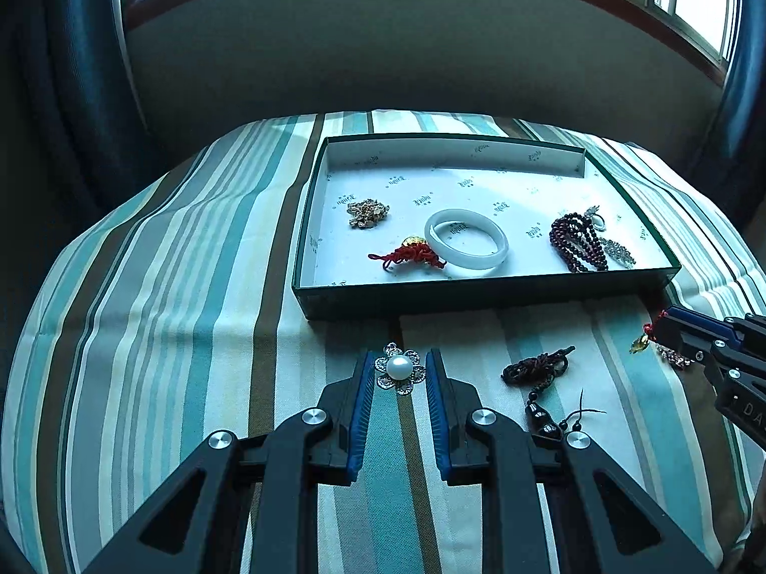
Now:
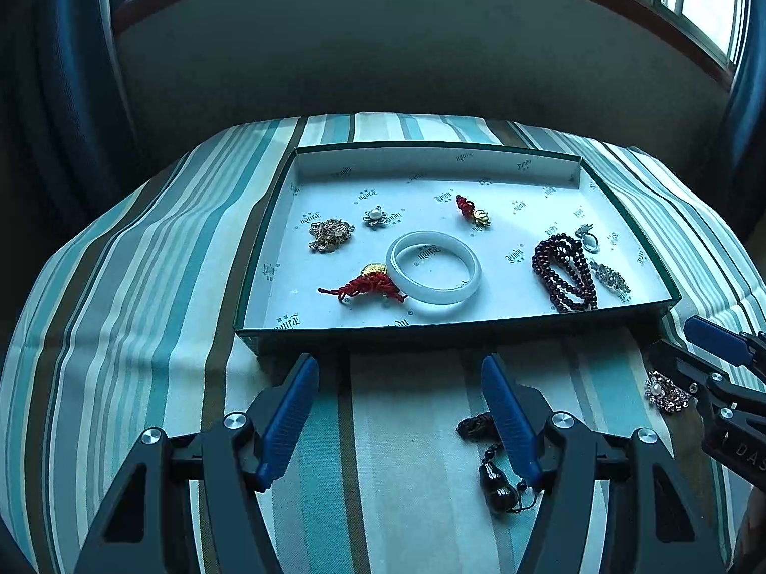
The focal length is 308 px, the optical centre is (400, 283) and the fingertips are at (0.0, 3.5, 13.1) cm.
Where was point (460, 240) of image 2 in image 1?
[487, 217]
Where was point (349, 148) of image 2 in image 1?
[375, 138]
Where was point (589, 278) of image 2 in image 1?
[600, 250]
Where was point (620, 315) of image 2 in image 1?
[629, 281]
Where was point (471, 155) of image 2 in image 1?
[488, 147]
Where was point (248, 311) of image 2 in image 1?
[302, 275]
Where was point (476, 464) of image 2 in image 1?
[522, 405]
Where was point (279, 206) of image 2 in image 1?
[318, 187]
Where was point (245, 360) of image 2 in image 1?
[296, 324]
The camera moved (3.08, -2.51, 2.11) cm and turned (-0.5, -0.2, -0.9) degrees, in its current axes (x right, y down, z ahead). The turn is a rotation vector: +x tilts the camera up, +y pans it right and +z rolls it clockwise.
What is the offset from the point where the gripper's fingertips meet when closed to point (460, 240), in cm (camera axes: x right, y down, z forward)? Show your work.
Match in image 1: (487, 217)
Lens distortion: too large to triangulate
Depth by eye ≈ 23.4 cm
Right of the camera = (x - centre x) · depth / focal length = (460 - 400) · 23.4 / 308 = 4.6 cm
Down from the camera = (y - centre y) · depth / focal length = (240 - 283) · 23.4 / 308 = -3.3 cm
From the fingertips = (right, down, depth) - fingertips = (4.6, -3.3, 23.4) - (0.0, 3.5, 13.1) = (4.6, -6.8, 10.3) cm
Is that point where the fingertips would close? no
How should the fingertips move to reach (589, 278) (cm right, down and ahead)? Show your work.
Match in image 1: (600, 250)
Lens distortion: too large to triangulate
Depth by eye ≈ 21.1 cm
Right of the camera ≈ 14.9 cm
Down from the camera ≈ -0.4 cm
From the fingertips = (right, down, depth) - fingertips = (14.9, -0.4, 21.1) - (0.0, 3.5, 13.1) = (14.9, -3.9, 8.0) cm
Is that point where the fingertips would close? no
